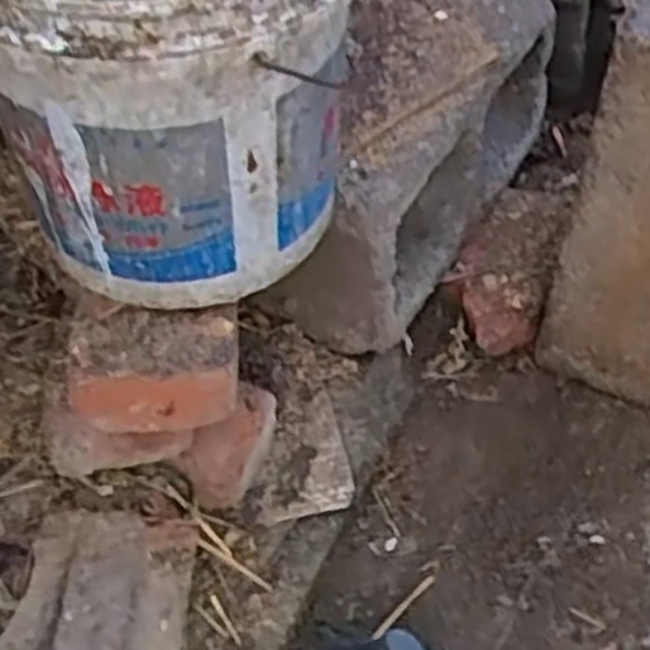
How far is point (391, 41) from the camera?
875 mm

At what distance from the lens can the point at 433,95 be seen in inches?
32.70

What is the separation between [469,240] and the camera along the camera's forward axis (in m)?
0.975

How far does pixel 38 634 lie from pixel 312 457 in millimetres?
254

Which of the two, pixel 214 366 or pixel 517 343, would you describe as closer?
pixel 214 366

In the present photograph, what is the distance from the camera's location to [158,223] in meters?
0.614

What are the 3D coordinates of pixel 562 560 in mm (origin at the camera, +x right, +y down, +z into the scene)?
(197, 195, 827)

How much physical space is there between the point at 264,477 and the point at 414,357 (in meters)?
0.218

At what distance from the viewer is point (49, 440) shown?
0.717 meters

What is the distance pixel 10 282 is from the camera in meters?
0.903

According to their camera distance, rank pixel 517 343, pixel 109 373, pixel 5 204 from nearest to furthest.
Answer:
pixel 109 373
pixel 5 204
pixel 517 343

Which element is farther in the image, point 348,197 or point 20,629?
point 348,197

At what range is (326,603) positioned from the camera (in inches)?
31.87

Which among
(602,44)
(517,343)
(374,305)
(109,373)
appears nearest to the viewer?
(109,373)

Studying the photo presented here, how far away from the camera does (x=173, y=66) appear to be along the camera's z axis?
19.69 inches

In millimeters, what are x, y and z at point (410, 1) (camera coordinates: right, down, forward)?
(82, -310, 917)

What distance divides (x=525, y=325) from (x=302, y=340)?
0.214 metres

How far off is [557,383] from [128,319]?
438 mm

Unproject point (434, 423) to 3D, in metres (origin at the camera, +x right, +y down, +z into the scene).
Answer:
(0.102, 0.090, 0.915)

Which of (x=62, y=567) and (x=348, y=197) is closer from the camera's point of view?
(x=62, y=567)

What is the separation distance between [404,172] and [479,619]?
365mm

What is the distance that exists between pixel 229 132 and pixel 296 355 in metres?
0.343

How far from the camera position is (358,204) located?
76.4 centimetres
